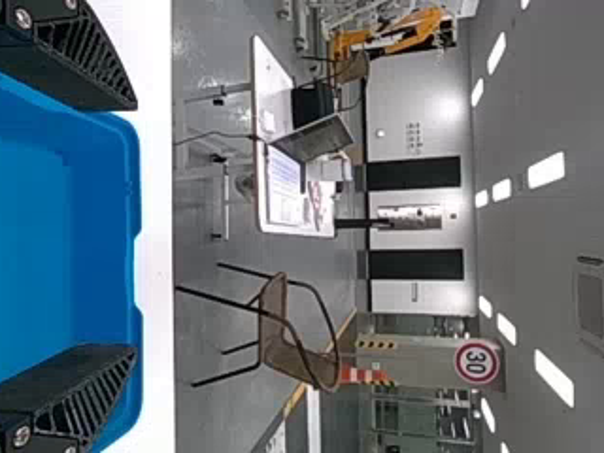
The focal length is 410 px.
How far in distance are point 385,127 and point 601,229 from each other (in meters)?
5.120

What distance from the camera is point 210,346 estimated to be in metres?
2.348

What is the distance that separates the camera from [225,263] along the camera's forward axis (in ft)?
8.492

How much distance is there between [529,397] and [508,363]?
1091 millimetres

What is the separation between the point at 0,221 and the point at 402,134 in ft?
27.442

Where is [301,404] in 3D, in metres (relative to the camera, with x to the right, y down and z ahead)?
(-0.016, 1.825, 4.191)

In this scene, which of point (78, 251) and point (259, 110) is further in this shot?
point (259, 110)

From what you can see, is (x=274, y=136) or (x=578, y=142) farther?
(x=578, y=142)

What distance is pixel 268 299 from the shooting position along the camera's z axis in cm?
200.7

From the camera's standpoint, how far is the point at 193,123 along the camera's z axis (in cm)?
227.4

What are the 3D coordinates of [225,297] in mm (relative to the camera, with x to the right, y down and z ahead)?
(-485, 446, 2569)

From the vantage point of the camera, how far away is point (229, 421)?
255.2 centimetres

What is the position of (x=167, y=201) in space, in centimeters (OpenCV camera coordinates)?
(-20.9, -3.9, 62.6)

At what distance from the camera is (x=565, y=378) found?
446.2 centimetres

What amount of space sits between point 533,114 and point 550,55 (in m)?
0.794

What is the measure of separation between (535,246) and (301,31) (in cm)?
396.4

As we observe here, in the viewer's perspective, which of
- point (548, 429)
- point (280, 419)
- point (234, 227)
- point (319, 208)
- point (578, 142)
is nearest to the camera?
point (319, 208)

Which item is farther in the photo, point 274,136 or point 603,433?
point 603,433

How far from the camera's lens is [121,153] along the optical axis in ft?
1.409

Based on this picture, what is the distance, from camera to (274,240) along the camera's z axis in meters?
3.609

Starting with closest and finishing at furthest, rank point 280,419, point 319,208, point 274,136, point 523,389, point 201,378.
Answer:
point 274,136 → point 319,208 → point 201,378 → point 280,419 → point 523,389

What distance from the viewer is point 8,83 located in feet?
0.986

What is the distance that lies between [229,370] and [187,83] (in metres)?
1.743
